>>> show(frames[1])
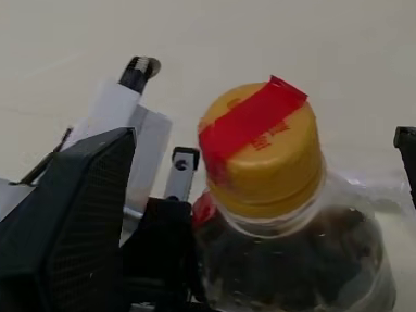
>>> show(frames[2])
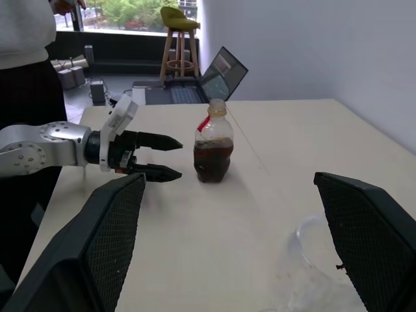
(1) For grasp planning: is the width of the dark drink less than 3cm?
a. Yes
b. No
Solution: b. No
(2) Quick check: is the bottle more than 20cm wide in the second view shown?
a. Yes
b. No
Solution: b. No
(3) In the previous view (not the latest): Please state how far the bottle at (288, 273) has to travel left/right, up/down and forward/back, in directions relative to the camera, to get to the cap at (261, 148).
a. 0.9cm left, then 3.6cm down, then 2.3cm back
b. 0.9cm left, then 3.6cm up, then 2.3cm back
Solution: b. 0.9cm left, then 3.6cm up, then 2.3cm back
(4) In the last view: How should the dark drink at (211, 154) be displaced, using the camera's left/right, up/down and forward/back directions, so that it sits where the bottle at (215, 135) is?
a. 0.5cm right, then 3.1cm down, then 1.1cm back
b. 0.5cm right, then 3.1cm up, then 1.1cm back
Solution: b. 0.5cm right, then 3.1cm up, then 1.1cm back
